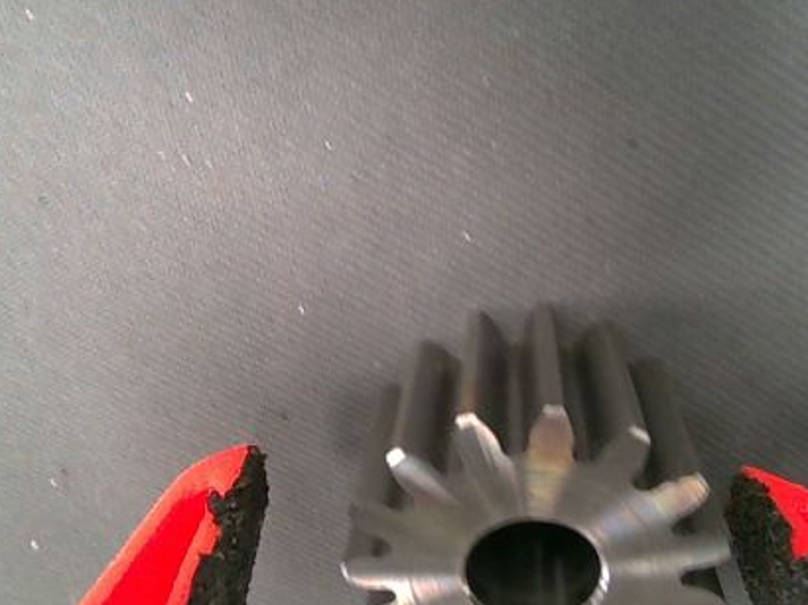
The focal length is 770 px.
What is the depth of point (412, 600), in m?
0.085
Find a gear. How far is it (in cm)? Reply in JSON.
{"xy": [538, 538], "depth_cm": 8.7}
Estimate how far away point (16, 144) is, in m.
0.090
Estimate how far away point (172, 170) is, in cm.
9.0
